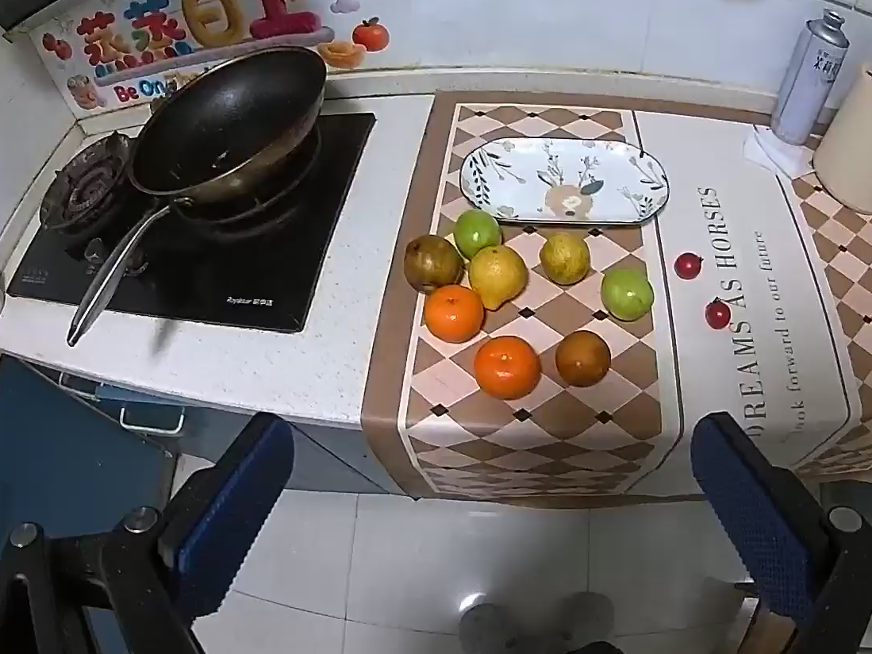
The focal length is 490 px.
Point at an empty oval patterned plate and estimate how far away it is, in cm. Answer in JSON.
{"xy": [638, 203], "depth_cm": 61.5}
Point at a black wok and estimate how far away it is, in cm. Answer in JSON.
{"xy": [233, 132], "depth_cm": 65.8}
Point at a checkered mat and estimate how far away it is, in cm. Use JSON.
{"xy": [551, 433], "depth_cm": 46.0}
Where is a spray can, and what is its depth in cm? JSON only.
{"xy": [808, 80], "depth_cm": 60.0}
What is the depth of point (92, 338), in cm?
53.2
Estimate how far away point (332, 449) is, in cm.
59.0
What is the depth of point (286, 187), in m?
0.589
